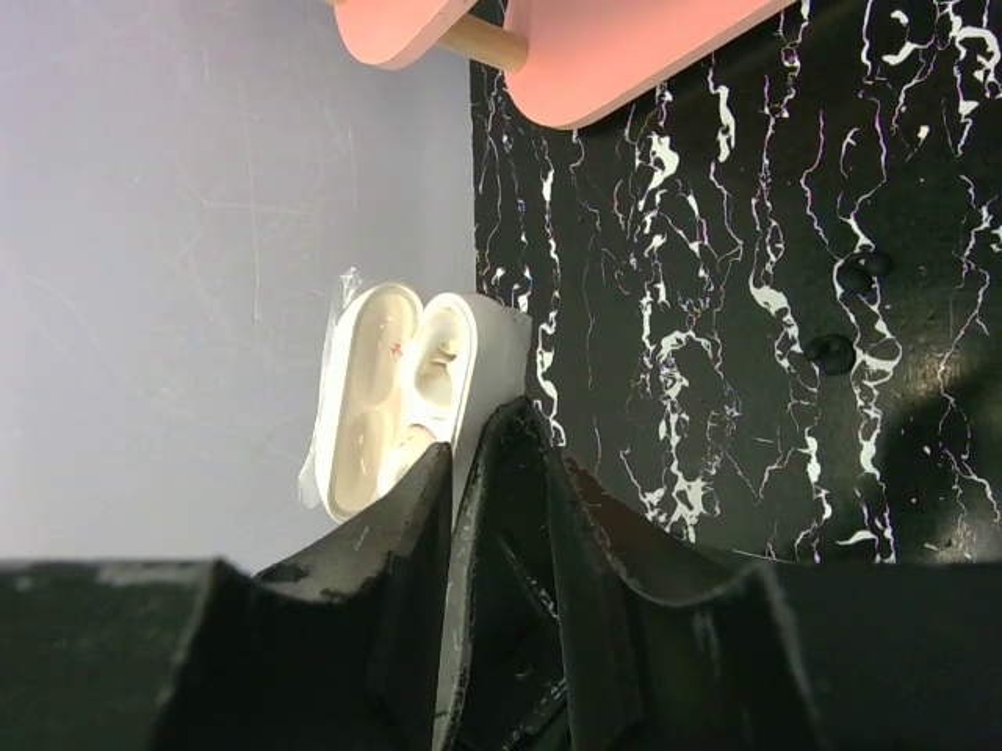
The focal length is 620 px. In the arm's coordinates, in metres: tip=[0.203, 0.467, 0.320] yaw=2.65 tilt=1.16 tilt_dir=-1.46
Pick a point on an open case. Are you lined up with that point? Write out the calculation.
Open case: at (389, 399)
Going straight down, the gripper lands at: (508, 460)
Gap right in the picture ~ -0.025 m
Gap up in the picture ~ 0.014 m
Picture right, in the arm's axes = (cos(yaw), sin(yaw)) = (cos(2.65), sin(2.65)) = (-0.882, 0.472)
Picture up, in the arm's axes = (-sin(yaw), cos(yaw)) = (-0.472, -0.882)
Move = gap right * picture right + gap up * picture up = -0.025 * (-0.882, 0.472) + 0.014 * (-0.472, -0.882) = (0.015, -0.024) m
Target = tip + move = (0.203, 0.467) + (0.015, -0.024) = (0.218, 0.443) m
Distance to move = sqrt(0.015**2 + (-0.024)**2) = 0.028 m
Lined up (within 0.02 m)? 0.028 >= 0.02, so no
